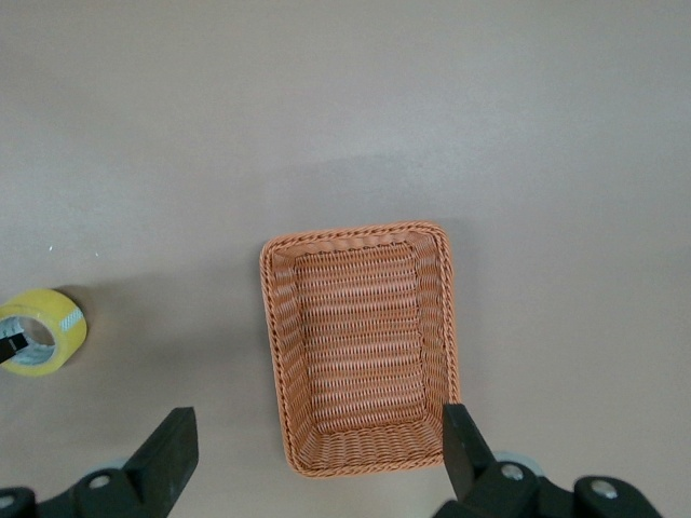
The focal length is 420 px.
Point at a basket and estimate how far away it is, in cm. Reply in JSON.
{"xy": [362, 346], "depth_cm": 60.4}
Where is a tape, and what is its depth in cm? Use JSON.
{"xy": [34, 330], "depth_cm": 59.9}
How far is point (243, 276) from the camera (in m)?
0.596
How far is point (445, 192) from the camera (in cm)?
57.9
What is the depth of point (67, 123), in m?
0.568
